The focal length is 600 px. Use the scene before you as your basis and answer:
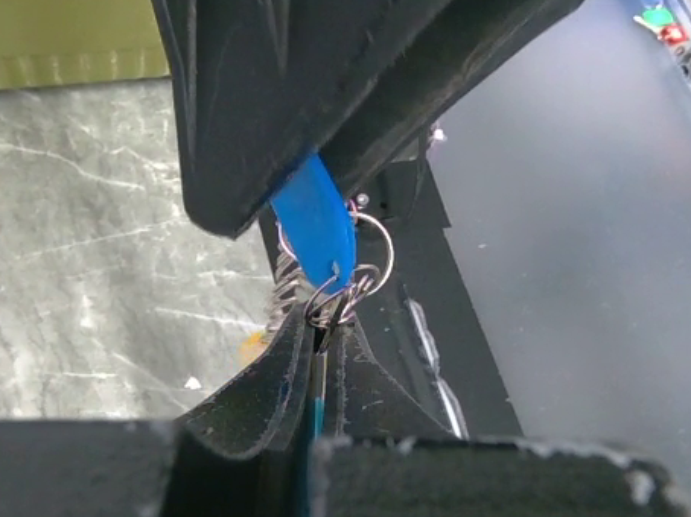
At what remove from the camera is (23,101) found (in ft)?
1.446

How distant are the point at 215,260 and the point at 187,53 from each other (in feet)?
1.120

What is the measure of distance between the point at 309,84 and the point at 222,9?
0.022 metres

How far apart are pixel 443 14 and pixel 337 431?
74 mm

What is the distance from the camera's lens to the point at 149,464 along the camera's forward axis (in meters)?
0.035

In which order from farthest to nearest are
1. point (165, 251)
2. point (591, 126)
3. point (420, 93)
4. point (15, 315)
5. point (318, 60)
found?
point (591, 126)
point (165, 251)
point (15, 315)
point (420, 93)
point (318, 60)

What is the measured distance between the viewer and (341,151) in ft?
0.409

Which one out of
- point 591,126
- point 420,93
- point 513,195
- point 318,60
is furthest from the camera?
point 591,126

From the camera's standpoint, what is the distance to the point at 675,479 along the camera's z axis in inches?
18.73

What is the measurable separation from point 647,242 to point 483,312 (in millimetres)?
205

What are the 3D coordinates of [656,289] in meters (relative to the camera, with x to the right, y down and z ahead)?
(0.289, 0.029, 0.546)

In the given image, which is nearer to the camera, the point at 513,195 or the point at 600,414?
the point at 600,414

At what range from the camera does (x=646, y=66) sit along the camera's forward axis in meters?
0.667

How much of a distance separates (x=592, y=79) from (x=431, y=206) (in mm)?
273

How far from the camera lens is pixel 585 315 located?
0.511 m

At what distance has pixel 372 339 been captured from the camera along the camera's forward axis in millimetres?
447

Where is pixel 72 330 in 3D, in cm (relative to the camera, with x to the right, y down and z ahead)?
(-17.9, 4.7, 39.1)

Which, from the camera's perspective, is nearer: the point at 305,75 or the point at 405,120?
the point at 305,75

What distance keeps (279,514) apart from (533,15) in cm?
9.2

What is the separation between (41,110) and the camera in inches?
17.39

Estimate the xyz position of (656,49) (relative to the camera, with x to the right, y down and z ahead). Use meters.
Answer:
(0.365, -0.245, 0.685)

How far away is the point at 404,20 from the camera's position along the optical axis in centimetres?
8.4

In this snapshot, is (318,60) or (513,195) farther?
(513,195)
